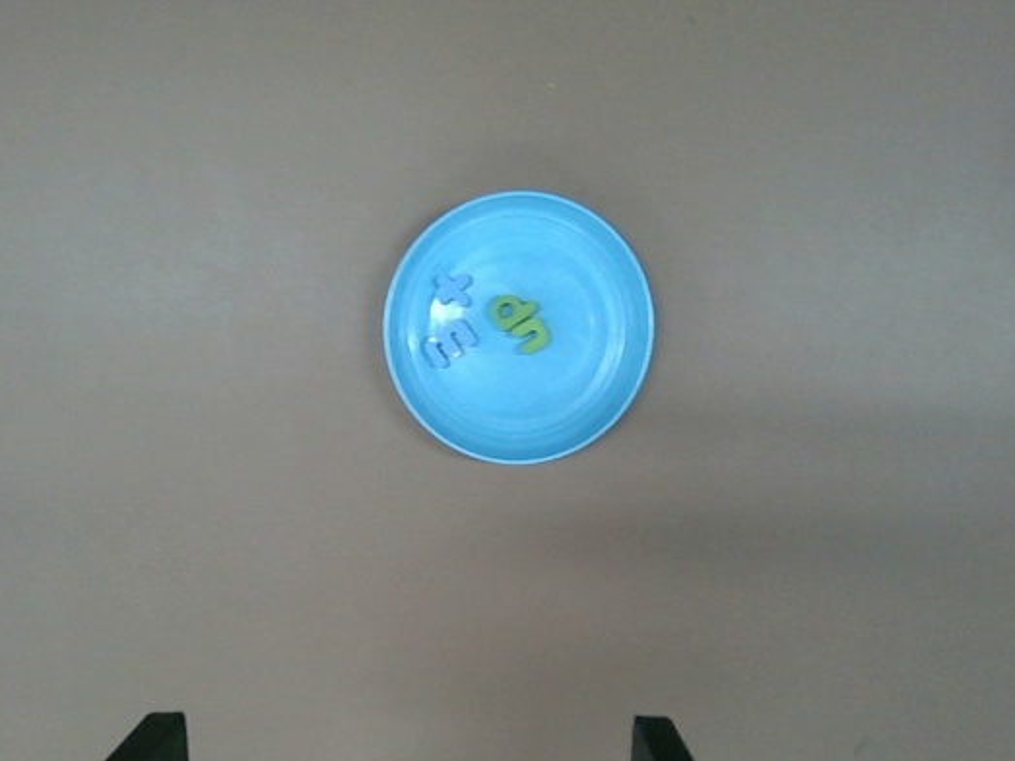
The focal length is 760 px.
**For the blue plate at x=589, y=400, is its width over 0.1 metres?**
Yep

